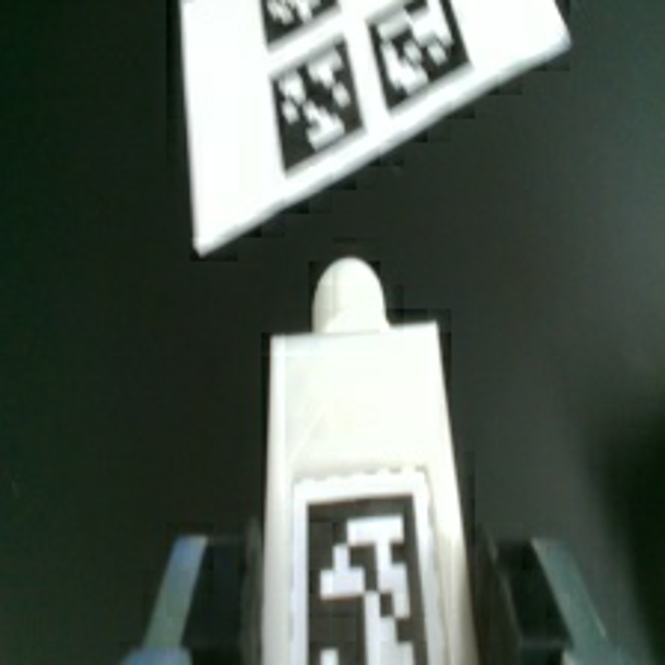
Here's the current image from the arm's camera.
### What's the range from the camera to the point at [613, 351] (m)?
The depth is 0.201 m.

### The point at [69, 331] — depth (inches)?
It's about 10.4 in away.

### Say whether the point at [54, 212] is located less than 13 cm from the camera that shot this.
no

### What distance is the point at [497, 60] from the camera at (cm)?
About 25.9 cm from the camera.

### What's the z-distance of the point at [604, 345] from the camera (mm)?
Somewhere near 202 mm.

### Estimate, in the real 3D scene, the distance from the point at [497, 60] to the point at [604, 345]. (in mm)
roughly 107 mm

